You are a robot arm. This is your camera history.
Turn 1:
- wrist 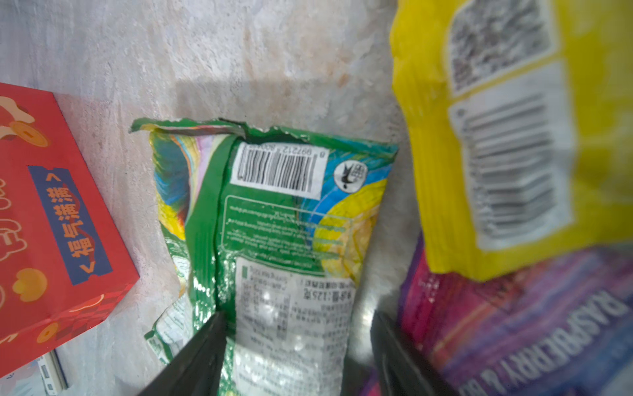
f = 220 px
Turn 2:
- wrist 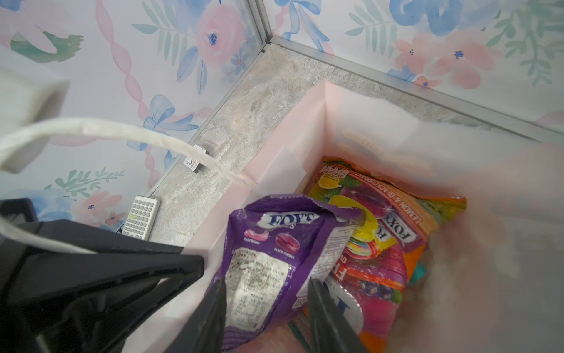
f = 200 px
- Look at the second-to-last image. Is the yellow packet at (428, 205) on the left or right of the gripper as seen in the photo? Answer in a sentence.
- I'm going with right.
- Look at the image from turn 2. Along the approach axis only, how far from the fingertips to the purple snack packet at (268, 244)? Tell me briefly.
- About 35 millimetres, forward only.
